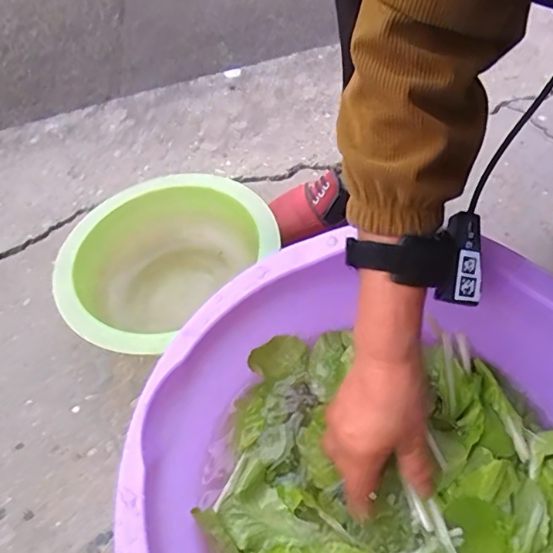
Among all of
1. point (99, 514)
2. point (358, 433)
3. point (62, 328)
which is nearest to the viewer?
point (358, 433)

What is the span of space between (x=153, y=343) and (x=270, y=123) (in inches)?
19.92

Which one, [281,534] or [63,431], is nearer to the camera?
[281,534]

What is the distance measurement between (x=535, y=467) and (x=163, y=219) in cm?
51.6

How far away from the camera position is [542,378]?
453mm

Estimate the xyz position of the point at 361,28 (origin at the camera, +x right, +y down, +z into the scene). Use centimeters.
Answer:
(5.5, -16.0, 33.5)

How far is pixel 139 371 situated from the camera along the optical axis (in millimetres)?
616

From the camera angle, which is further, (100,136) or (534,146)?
(100,136)

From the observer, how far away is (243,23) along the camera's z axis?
1495mm

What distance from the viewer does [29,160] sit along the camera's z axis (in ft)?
2.991

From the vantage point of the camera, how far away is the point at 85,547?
0.499m

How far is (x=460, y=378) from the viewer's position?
1.590 feet

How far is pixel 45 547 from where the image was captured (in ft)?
1.659

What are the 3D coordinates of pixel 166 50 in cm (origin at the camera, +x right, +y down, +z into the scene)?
(-31.3, -64.5, 147.6)

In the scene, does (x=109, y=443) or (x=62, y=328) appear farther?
(x=62, y=328)

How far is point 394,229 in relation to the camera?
0.363 meters

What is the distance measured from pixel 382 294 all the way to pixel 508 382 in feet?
0.641

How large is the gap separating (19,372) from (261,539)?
38.3cm

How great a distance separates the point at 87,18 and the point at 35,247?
1.110 m

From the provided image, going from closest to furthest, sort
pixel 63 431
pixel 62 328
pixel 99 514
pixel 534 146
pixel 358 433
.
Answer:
pixel 358 433 < pixel 99 514 < pixel 63 431 < pixel 62 328 < pixel 534 146

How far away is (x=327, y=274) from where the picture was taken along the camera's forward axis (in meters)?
0.481

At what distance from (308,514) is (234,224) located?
0.403m

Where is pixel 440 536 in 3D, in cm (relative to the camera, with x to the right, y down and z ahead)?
(13.3, 21.1, 41.6)
